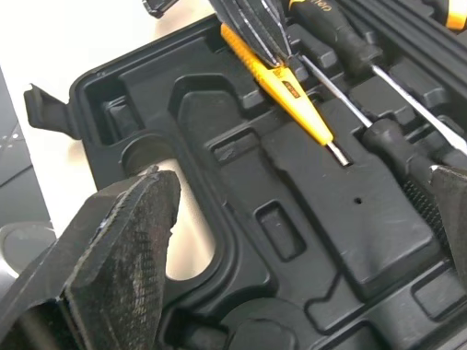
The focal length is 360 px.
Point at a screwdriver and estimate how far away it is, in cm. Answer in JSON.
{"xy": [278, 81], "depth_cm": 19.6}
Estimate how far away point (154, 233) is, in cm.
8.2
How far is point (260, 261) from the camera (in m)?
0.147
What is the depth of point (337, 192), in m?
0.159
